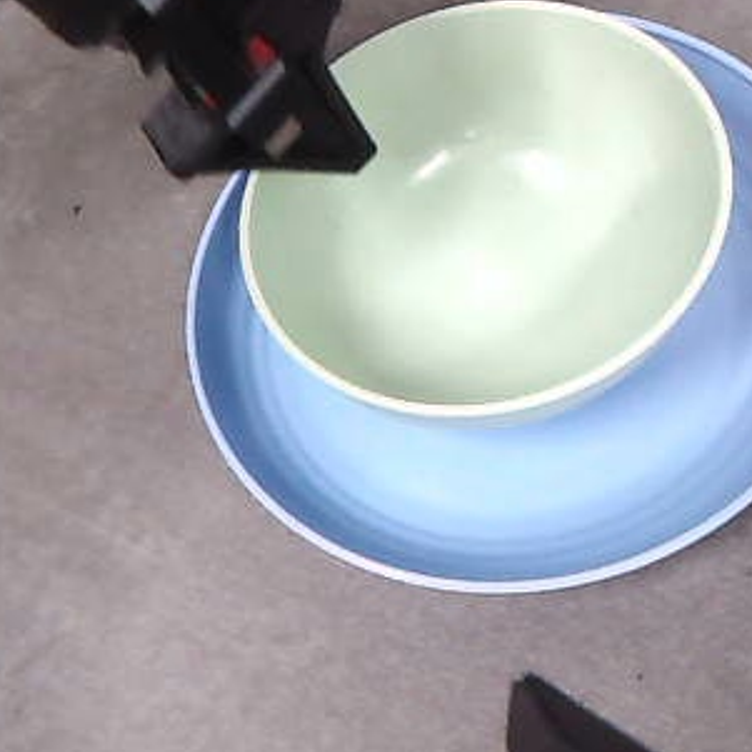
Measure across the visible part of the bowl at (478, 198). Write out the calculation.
Real size ≈ 13.2 cm
Opposite edges: (359, 396), (627, 26)
Apparent size = sqrt((627 - 359)^2 + (396 - 26)^2) = 457 px
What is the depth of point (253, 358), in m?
0.381
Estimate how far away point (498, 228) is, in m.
0.381
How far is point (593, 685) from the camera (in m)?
0.320
